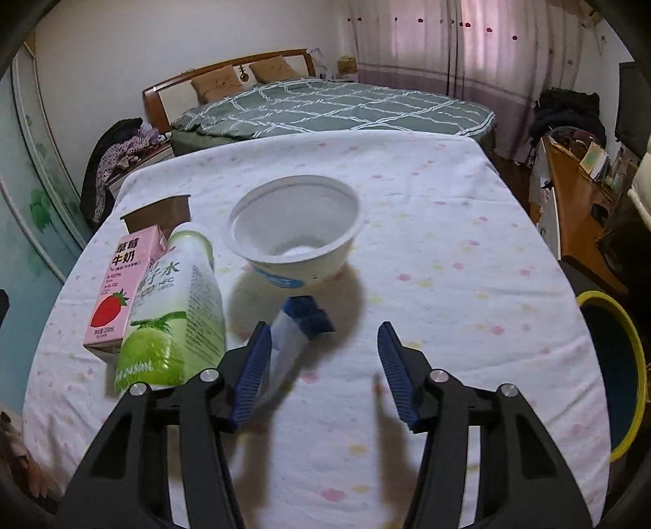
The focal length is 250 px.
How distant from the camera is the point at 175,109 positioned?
160.2 centimetres

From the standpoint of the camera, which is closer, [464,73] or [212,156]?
[212,156]

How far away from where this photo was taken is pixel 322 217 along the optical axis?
0.186 m

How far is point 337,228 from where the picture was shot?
0.179 meters

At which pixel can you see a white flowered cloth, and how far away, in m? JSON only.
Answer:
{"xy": [427, 252], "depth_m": 0.196}

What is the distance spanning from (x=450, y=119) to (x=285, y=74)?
1871 mm

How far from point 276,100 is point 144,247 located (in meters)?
1.996

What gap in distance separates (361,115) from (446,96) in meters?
1.205

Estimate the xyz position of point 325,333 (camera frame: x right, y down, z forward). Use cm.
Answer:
(0.2, 4.3, 15.7)

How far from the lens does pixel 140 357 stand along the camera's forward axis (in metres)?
0.088

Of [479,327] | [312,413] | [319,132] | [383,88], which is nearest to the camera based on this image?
[312,413]

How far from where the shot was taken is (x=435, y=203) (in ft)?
0.789

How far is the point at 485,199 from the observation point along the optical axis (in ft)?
0.791

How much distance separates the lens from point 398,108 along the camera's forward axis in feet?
4.057

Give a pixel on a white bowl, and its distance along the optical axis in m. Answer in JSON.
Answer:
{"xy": [297, 232], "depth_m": 0.204}

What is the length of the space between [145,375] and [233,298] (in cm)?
10.3

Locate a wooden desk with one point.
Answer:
(578, 212)

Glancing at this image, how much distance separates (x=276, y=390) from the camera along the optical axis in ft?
0.433

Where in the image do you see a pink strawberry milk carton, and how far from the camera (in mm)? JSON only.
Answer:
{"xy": [118, 285], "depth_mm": 148}

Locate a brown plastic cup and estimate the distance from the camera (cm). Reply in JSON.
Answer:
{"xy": [163, 212], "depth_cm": 20.1}

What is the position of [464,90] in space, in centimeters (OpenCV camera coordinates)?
(153.6, -191.5, 188.2)

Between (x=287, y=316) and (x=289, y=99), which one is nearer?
(x=287, y=316)
